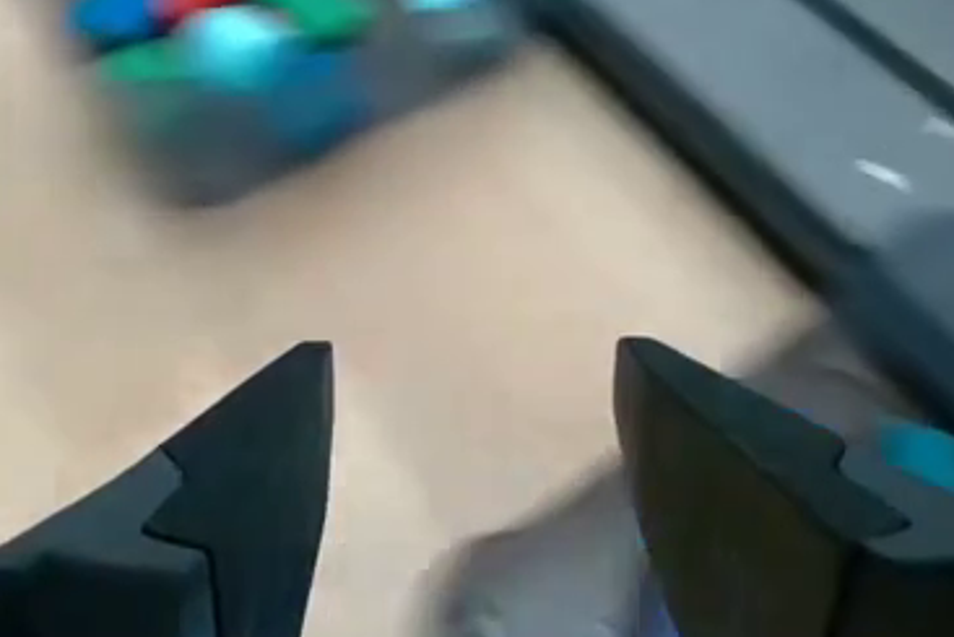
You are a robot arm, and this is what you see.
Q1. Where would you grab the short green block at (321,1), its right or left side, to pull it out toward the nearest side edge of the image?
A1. left

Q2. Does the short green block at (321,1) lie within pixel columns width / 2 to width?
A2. no

